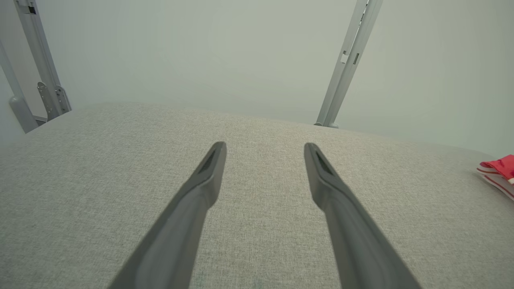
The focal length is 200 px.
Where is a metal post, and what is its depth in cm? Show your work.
Location: (343, 78)
Endpoints: (338, 58), (357, 65)
Span in pixels = sqrt((357 - 338)^2 + (65 - 58)^2) = 20 px
Physical span: about 7.0 cm
Depth = focal length * physical span / span in pixels = 200 * 7.0 / 20 = 70.0 cm
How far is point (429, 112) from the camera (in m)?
0.730
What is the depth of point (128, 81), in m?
0.686
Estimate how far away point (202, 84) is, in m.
0.687
